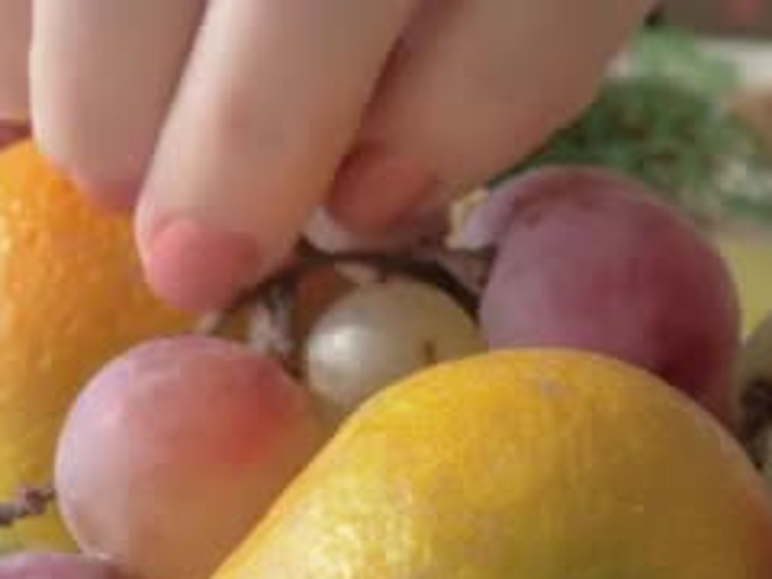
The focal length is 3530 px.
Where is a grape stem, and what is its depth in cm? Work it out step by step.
Position in the image: (381, 265)
Edge pixels: (197, 326), (493, 255)
Size in the image = sqrt((493 - 197)**2 + (326 - 255)**2) = 304 px
Real size ~ 3.2 cm
Depth = focal length * real size / size in the image = 3530 * 3.2 / 304 = 37.2 cm
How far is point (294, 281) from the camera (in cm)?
37.6
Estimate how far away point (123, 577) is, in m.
0.343
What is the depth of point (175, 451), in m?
0.343
